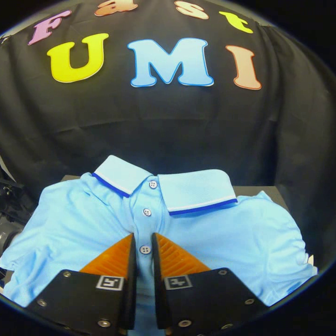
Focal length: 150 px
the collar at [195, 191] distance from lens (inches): 6.4
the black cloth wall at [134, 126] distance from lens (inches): 26.8
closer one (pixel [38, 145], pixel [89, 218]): pixel [89, 218]
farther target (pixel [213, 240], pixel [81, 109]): pixel [81, 109]
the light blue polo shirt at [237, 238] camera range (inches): 5.1
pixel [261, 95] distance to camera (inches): 21.5
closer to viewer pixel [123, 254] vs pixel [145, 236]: pixel [123, 254]
